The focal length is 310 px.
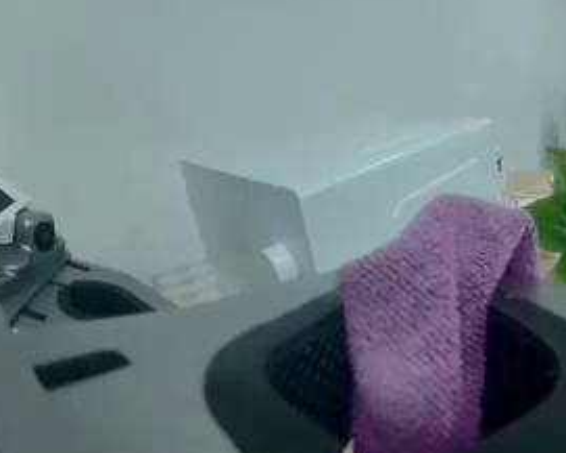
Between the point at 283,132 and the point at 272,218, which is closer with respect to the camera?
the point at 272,218

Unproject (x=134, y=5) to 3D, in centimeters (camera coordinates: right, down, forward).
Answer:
(-43.6, -51.8, 72.4)

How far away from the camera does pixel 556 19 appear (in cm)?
157.0

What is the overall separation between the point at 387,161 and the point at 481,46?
161.5cm

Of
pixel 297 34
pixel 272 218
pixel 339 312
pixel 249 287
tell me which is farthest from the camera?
pixel 297 34

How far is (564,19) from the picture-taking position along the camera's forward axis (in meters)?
1.632

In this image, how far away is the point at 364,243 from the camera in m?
0.257

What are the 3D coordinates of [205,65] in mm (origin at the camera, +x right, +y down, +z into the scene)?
(-237, -416, 835)

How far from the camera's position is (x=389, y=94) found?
3.568ft

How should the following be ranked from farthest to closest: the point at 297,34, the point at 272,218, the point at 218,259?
the point at 297,34
the point at 218,259
the point at 272,218

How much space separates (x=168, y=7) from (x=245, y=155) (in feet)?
1.511

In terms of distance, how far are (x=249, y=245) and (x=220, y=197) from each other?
7.9 centimetres

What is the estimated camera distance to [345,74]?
996 millimetres

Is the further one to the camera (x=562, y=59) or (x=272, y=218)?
(x=562, y=59)

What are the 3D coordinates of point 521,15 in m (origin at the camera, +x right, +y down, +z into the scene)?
(1.517, -1.356, 1.339)

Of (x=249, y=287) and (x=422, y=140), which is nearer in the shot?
(x=422, y=140)

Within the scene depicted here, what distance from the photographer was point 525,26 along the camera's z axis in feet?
4.551

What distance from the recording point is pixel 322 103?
99.2 centimetres

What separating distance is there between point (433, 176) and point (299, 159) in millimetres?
135

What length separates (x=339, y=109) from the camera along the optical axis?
3.359 feet

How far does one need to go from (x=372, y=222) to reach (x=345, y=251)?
3.3cm

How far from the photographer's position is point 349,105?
3.395ft

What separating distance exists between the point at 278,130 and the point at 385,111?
438 mm
